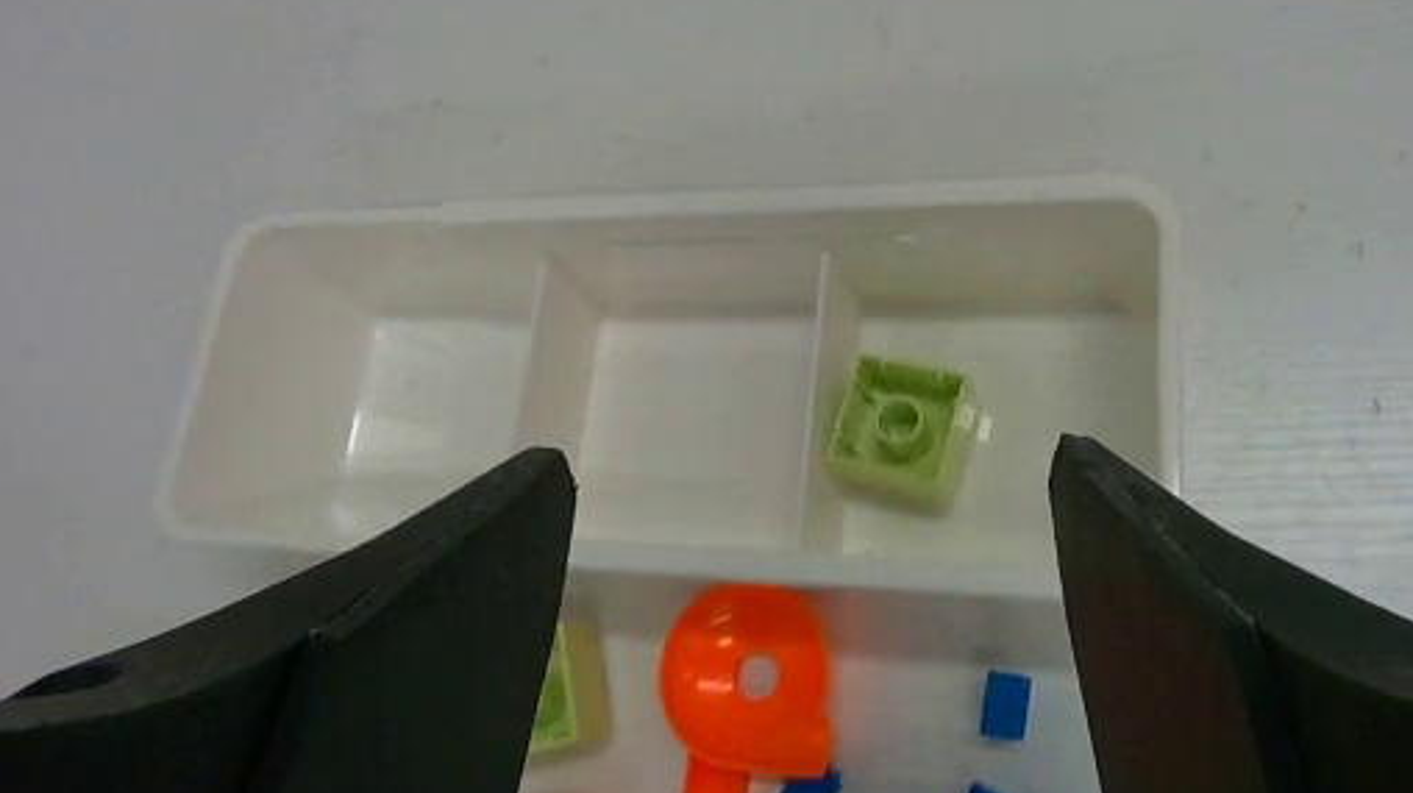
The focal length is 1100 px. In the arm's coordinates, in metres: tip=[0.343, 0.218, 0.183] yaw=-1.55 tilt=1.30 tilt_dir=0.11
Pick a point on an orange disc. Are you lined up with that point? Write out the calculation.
Orange disc: pixel (766, 727)
Spot straight below the gripper: (953, 590)
Offset right in the image ≈ -0.062 m
Offset up in the image ≈ -0.024 m
Image right, in the arm's axes = (cos(yaw), sin(yaw)) = (cos(-1.55), sin(-1.55)) = (0.021, -1.000)
Image up, in the arm's axes = (-sin(yaw), cos(yaw)) = (1.000, 0.021)
Move = offset right × image right + offset up × image up = -0.062 × (0.021, -1.000) + (-0.024) × (1.000, 0.021) = (-0.025, 0.061) m
Goal = tip + move = (0.343, 0.218) + (-0.025, 0.061) = (0.318, 0.279) m
Length of the move = √((-0.025)² + 0.061²) = 0.066 m
Lined up (within 0.02 m)? 0.066 ≥ 0.02, so no
